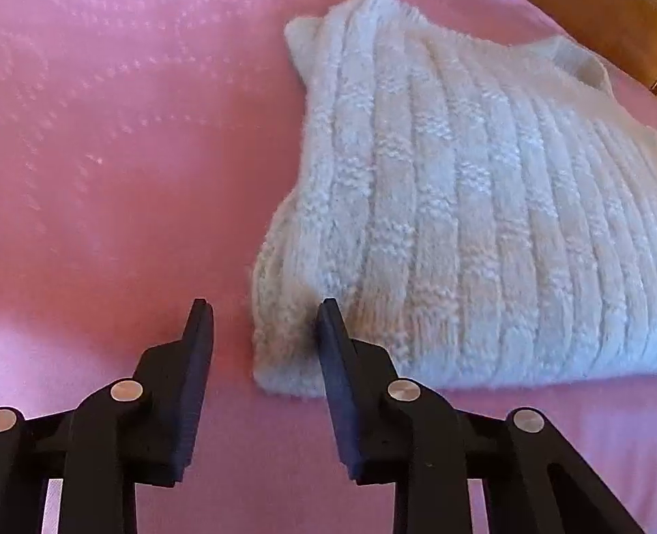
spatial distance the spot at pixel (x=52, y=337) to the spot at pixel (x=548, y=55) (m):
0.349
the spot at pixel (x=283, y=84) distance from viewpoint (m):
0.192
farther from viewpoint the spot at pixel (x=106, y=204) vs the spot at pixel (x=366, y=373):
spot at pixel (x=106, y=204)
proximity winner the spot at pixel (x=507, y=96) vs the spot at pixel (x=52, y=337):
spot at pixel (x=52, y=337)
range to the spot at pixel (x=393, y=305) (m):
0.127
